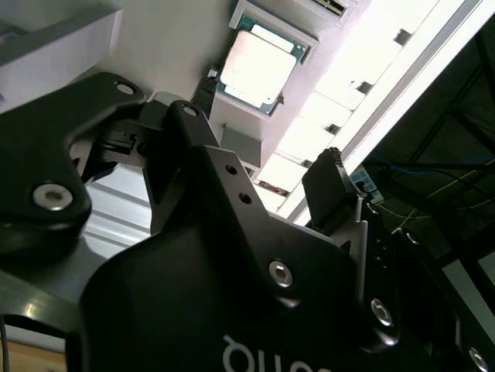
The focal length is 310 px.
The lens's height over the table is 0.224 metres.
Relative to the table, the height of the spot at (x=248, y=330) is 0.196 metres.
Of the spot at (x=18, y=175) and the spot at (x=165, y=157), the spot at (x=18, y=175) is higher.
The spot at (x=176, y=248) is 0.181 metres above the table.
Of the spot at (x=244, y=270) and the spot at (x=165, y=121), the spot at (x=165, y=121) is lower.
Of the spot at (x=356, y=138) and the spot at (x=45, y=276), the spot at (x=356, y=138) is lower.
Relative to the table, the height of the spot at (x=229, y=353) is 0.202 metres.
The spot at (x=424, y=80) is 0.000 metres above the table.
